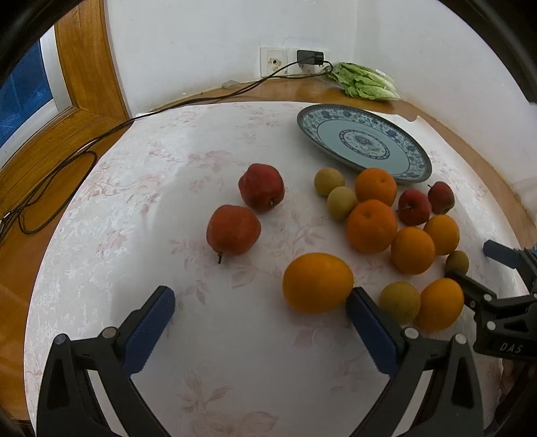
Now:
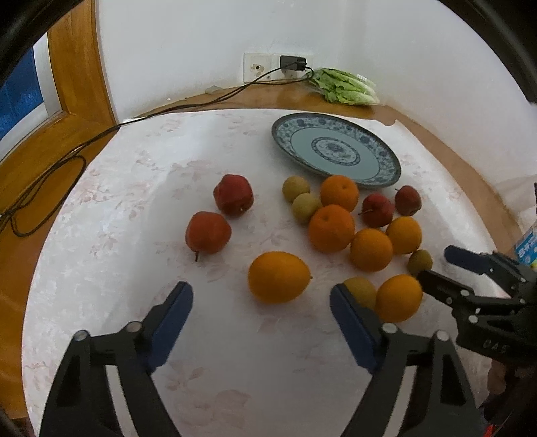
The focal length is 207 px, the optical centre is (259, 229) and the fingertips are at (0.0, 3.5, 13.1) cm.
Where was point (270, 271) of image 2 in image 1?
[312, 275]
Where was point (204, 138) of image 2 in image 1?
[224, 128]
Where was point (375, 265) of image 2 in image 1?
[418, 267]
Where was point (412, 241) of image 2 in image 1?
[451, 240]
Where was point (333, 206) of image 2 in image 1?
[373, 202]
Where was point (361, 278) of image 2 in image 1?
[404, 283]
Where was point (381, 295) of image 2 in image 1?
[425, 302]
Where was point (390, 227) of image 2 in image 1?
[427, 225]
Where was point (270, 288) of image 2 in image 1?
[309, 295]
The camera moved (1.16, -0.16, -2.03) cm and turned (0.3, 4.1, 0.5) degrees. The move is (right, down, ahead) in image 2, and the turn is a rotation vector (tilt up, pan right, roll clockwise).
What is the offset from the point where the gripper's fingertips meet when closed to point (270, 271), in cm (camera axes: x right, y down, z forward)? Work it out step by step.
In image 1: (312, 275)
Lens distortion: small
Without the rotation = (312, 275) rotated by (-0.3, -4.1, -0.5) degrees = (297, 275)
Parallax in x = 297 - 270 = 27 px
Pixels from centre = 297 - 259 = 38 px
Depth = (focal length * move right - pixels from centre * move ahead) / parallax = (207 * 1.16 - 38 * (-2.03)) / 27 = (240.12 - (-77.14)) / 27 = 317.26 / 27 = 11.8 cm
Right of the camera = (x - centre x) * depth / focal length = (270 - 259) * 11.8 / 207 = 0.6 cm
Down from the camera = (y - centre y) * depth / focal length = (271 - 229) * 11.8 / 207 = 2.4 cm
Offset = (right, down, depth) - fingertips = (0.6, 2.4, 11.8) - (0.0, 3.5, 13.1) = (0.6, -1.1, -1.3) cm
Between the fingers? maybe
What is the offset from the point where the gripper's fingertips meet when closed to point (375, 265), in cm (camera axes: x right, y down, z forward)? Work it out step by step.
In image 1: (418, 267)
Lens distortion: too large to triangulate
Depth: about 13.0 cm
Right of the camera: about 8.3 cm
Down from the camera: about 2.6 cm
Offset = (right, down, depth) - fingertips = (8.3, 2.6, 13.0) - (0.0, 3.5, 13.1) = (8.3, -0.9, -0.1) cm
Between the fingers? no
